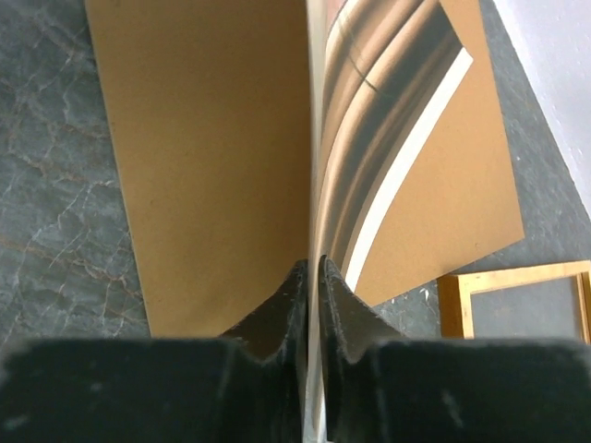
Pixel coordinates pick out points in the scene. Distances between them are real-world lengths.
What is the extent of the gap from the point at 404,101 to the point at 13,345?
0.29m

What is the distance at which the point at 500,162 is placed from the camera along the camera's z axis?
414 millimetres

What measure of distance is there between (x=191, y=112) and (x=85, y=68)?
0.163 ft

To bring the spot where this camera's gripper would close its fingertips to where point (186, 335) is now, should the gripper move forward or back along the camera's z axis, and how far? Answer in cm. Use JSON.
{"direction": "forward", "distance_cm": 4.5}

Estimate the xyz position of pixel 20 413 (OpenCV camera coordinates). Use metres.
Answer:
(-0.021, 0.015, 0.031)

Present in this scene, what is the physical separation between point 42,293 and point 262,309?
0.12 metres

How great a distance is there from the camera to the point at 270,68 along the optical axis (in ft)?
0.80

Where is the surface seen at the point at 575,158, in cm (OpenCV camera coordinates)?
(41.5, -9.4, 56.3)

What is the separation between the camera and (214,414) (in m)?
0.03

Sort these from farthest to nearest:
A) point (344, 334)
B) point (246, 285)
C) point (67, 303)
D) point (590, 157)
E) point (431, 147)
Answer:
1. point (590, 157)
2. point (431, 147)
3. point (246, 285)
4. point (67, 303)
5. point (344, 334)

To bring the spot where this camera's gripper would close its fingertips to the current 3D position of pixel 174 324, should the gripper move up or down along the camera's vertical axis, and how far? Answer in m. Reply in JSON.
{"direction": "down", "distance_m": 0.031}

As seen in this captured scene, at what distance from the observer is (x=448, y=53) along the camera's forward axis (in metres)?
0.38

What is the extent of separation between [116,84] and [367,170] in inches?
6.60

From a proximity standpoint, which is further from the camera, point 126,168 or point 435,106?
point 435,106

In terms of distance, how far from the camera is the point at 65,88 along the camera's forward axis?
18.0cm

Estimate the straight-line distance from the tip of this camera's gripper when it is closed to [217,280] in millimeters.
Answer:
75

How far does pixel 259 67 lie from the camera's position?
0.24m

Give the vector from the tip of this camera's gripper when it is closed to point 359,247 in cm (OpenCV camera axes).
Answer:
(3.7, 0.1, 12.1)

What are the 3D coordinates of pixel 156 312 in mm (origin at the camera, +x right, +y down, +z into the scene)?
(-64, 42, 187)

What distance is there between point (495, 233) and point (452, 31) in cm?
20.6

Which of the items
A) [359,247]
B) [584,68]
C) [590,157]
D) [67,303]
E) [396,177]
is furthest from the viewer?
[590,157]

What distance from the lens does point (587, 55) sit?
47.5cm

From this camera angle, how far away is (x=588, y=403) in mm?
29

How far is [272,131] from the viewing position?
0.24 m

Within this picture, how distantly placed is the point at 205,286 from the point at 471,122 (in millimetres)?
315

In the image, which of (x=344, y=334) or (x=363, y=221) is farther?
(x=363, y=221)

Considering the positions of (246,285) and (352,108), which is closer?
(246,285)
